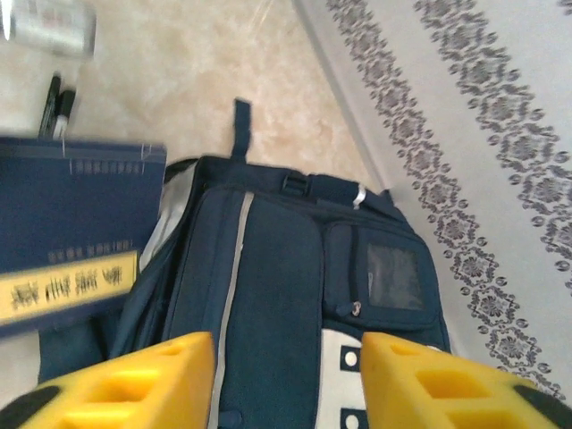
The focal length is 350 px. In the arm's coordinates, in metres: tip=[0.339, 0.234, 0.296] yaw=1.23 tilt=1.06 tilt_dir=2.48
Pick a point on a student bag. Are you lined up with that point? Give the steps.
Student bag: at (277, 268)
Where the gripper would land, going straight down: (142, 396)
Gap right in the image ≈ 0.108 m
Gap up in the image ≈ 0.119 m
Image right, in the arm's axes = (cos(yaw), sin(yaw)) = (cos(1.23), sin(1.23)) = (0.334, 0.942)
Image up, in the arm's axes = (-sin(yaw), cos(yaw)) = (-0.942, 0.334)
Move = gap right · image right + gap up · image up = 0.108 · (0.334, 0.942) + 0.119 · (-0.942, 0.334) = (-0.076, 0.141) m
New position = tip + move = (0.339, 0.234) + (-0.076, 0.141) = (0.263, 0.375) m
Distance to move = √((-0.076)² + 0.141²) = 0.160 m
Lined up (within 0.02 m)? 0.160 ≥ 0.02, so no
